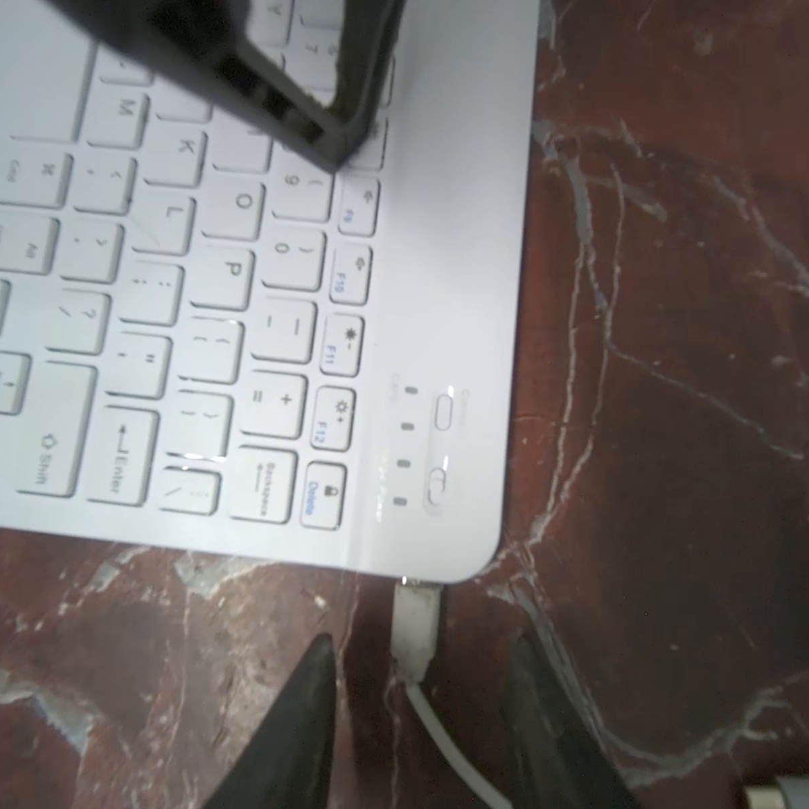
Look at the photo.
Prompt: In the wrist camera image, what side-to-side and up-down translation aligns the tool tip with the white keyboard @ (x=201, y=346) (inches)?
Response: 2.1 inches left and 1.9 inches up

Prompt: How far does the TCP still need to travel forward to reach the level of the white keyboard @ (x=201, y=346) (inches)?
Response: 1.6 inches

